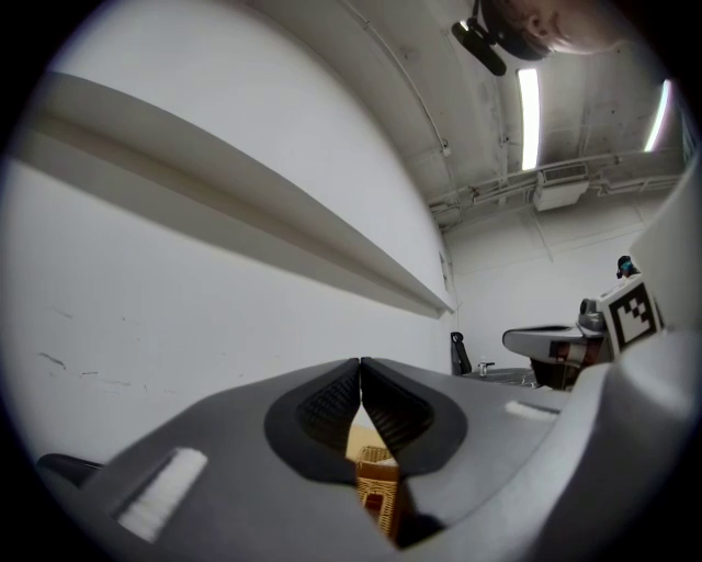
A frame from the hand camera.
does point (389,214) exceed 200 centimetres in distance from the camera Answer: no
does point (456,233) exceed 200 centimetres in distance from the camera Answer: yes
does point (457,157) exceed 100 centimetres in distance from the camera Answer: yes
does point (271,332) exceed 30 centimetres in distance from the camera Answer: yes
